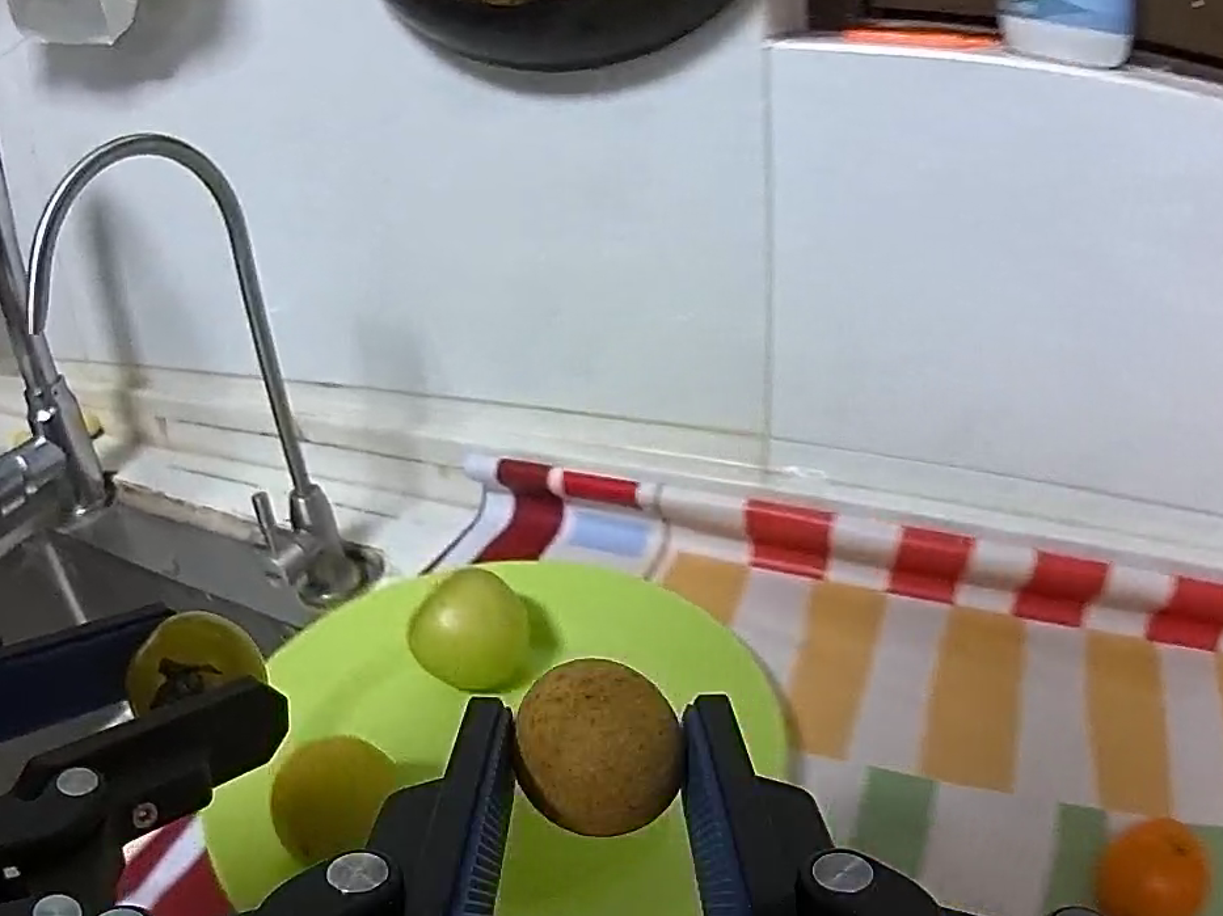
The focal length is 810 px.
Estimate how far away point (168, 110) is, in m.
0.432
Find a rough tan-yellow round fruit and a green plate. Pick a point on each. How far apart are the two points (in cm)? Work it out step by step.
Rough tan-yellow round fruit: pixel (602, 762), depth ≈ 10.9 cm
Green plate: pixel (587, 910), depth ≈ 23.6 cm
Offset across the image ≈ 9.4 cm
Depth offset = 23.6 - 10.9 = 12.7 cm
Straight-line distance = √(offset across the image² + depth offset²) = √(9.4² + 12.7²) = 15.8 cm
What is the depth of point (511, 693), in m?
0.332
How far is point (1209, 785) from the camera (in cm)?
24.5
